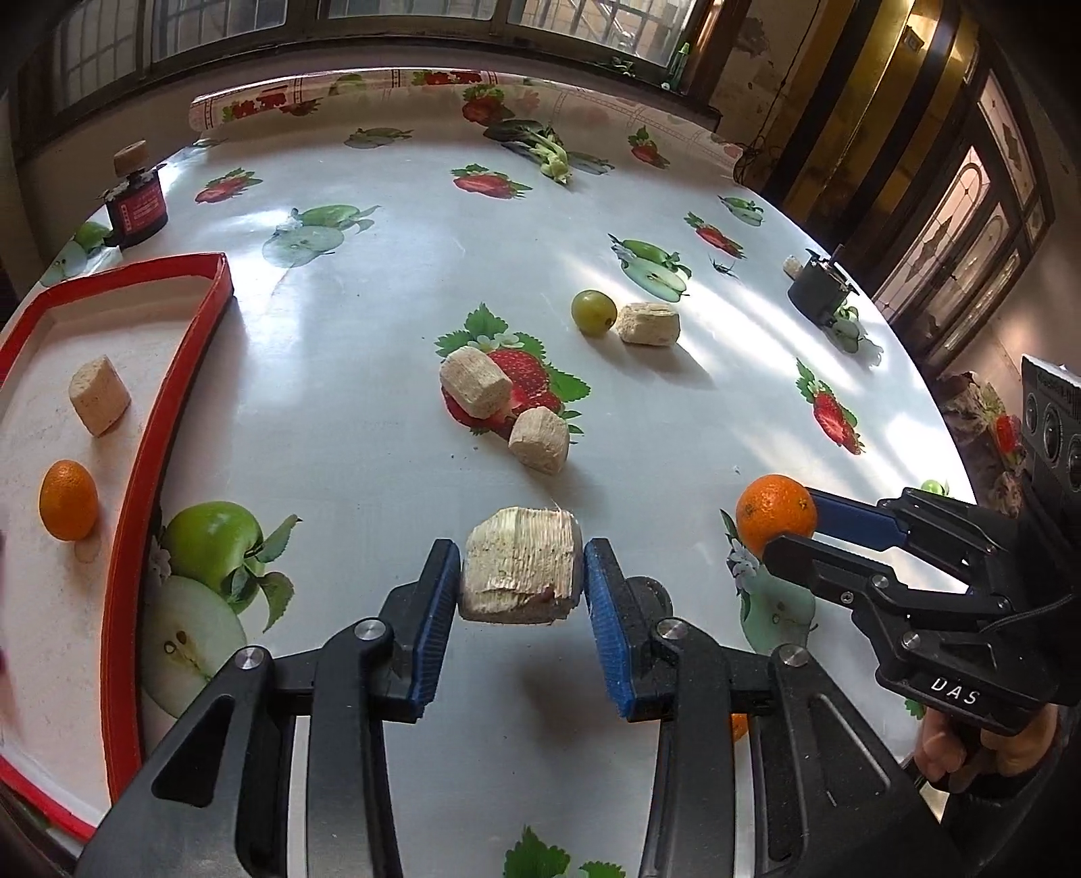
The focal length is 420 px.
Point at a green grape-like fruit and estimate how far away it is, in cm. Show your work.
Pixel: (593, 311)
Endpoints: (575, 294), (610, 329)
Apparent span = √((610 - 575)² + (329 - 294)²) = 49 px
Real span ≈ 2.8 cm
Depth = focal length · real span / apparent span = 420 · 2.8 / 49 = 24.0 cm
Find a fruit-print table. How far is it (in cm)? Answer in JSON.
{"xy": [379, 379], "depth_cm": 19.1}
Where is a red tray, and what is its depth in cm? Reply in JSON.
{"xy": [173, 419], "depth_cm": 13.9}
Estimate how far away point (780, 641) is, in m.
0.158
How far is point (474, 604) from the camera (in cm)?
10.6
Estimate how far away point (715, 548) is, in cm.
18.0
